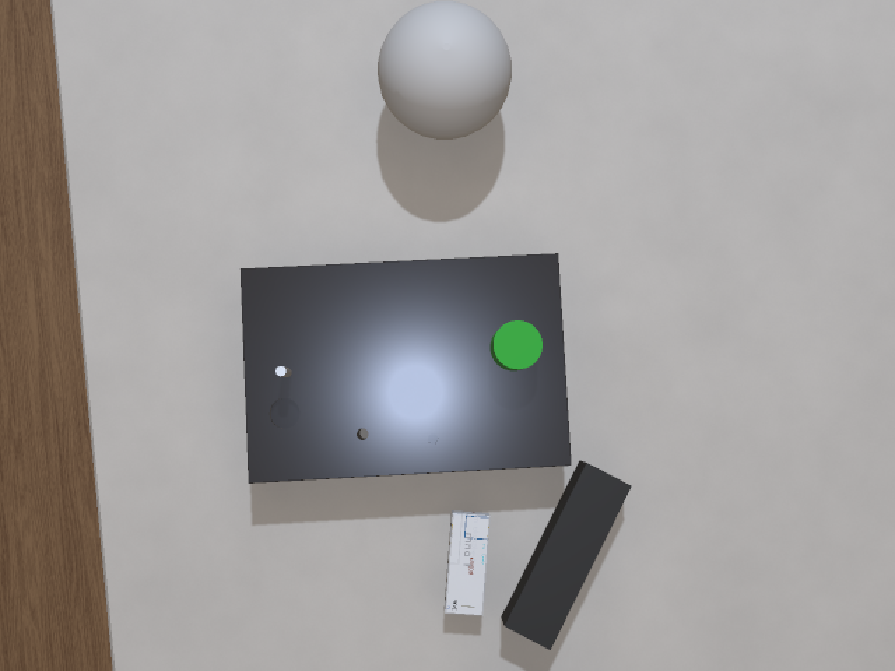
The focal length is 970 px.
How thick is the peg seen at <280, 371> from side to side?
0.005 m
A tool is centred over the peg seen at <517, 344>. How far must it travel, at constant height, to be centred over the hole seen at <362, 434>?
0.091 m
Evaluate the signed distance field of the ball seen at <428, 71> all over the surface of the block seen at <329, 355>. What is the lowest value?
0.064 m
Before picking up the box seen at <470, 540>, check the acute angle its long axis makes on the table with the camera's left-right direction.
86°
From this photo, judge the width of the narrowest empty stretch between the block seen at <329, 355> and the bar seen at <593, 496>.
0.007 m
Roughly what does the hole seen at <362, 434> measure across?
0.006 m
